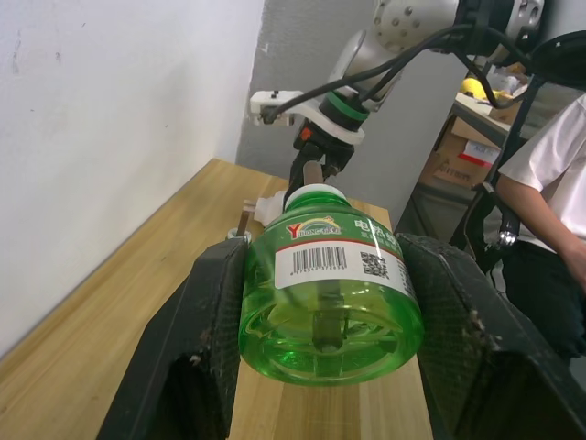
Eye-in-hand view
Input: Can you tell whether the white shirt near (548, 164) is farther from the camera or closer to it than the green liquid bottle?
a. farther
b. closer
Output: a
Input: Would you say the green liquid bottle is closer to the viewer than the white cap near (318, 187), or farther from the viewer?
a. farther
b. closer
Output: b
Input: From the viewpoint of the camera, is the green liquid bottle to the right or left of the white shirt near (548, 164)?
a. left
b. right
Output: a
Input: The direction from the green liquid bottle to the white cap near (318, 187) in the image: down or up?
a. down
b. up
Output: b
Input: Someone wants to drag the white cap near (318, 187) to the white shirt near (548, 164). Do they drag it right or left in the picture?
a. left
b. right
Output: b
